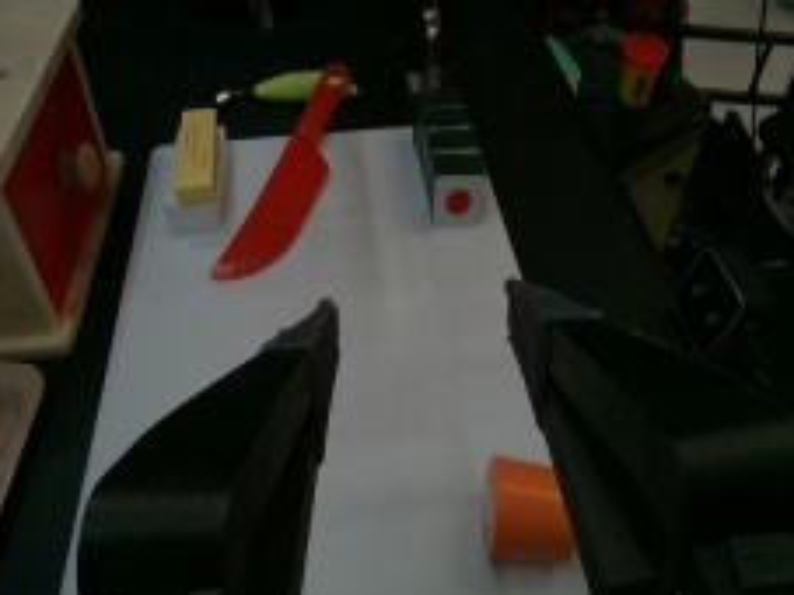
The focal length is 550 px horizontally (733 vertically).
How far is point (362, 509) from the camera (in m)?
0.289
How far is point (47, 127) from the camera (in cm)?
33.0
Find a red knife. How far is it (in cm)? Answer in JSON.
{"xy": [274, 222], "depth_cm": 40.5}
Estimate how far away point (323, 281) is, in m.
0.378
